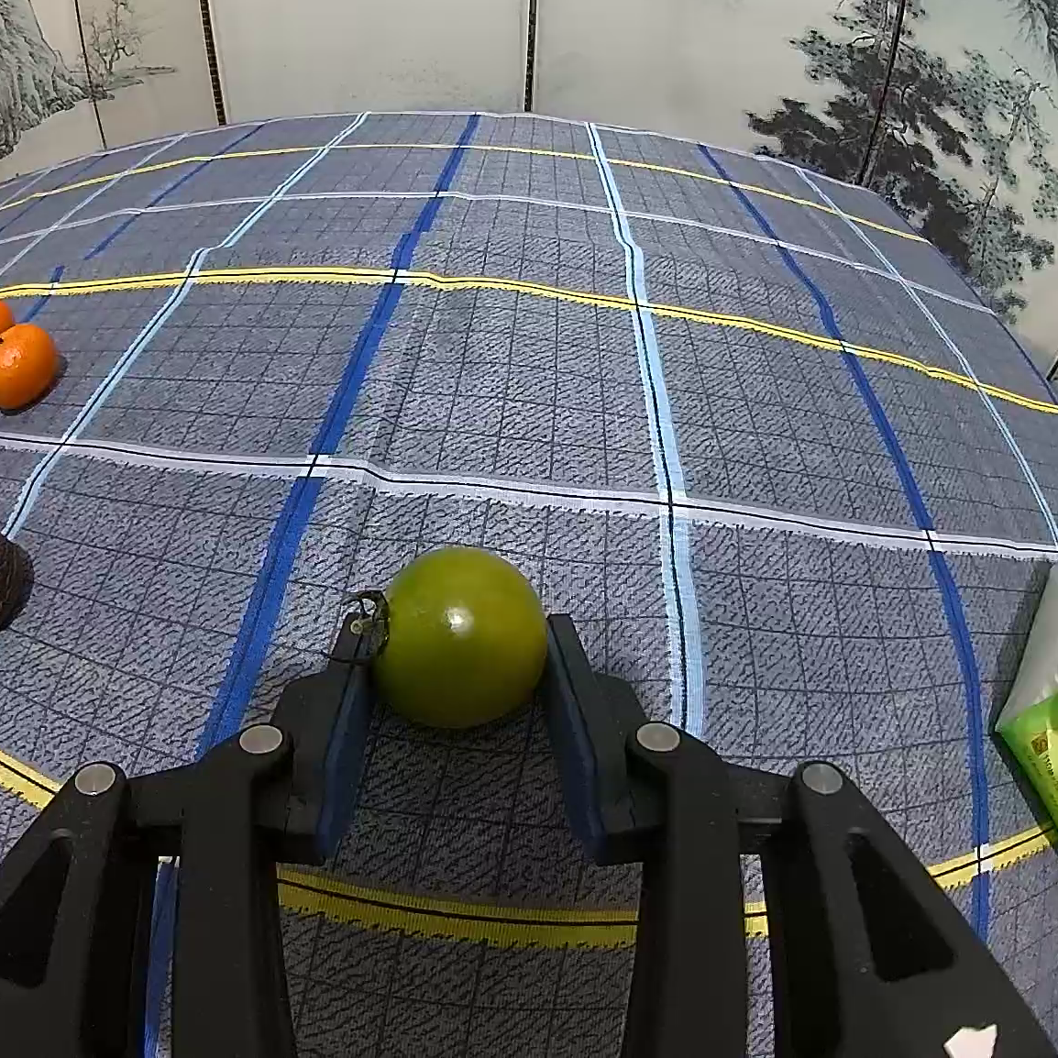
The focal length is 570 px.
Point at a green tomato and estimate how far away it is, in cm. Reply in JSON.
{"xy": [461, 658], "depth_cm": 9.6}
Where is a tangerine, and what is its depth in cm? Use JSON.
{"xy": [18, 364], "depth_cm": 17.3}
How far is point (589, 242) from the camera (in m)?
0.256
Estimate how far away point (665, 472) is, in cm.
16.0
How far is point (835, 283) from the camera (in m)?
0.252
